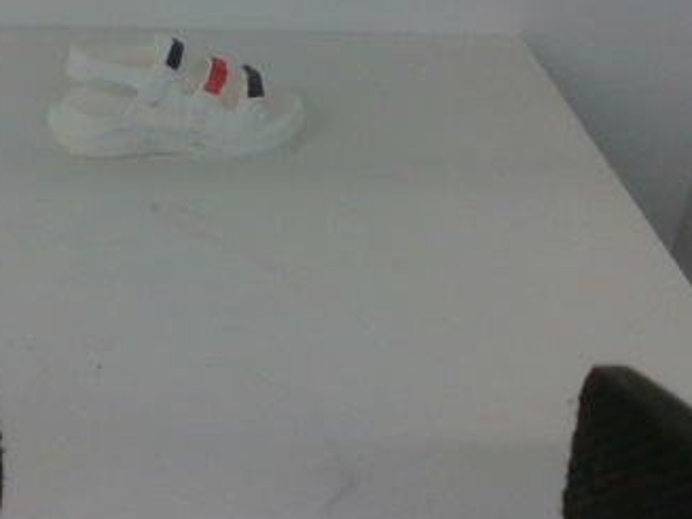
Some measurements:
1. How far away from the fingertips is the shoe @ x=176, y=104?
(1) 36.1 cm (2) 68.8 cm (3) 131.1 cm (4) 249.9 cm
(1) 36.1 cm
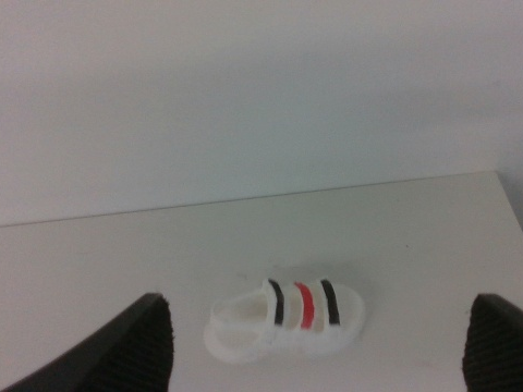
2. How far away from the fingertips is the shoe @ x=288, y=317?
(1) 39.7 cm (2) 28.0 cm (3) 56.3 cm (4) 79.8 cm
(2) 28.0 cm
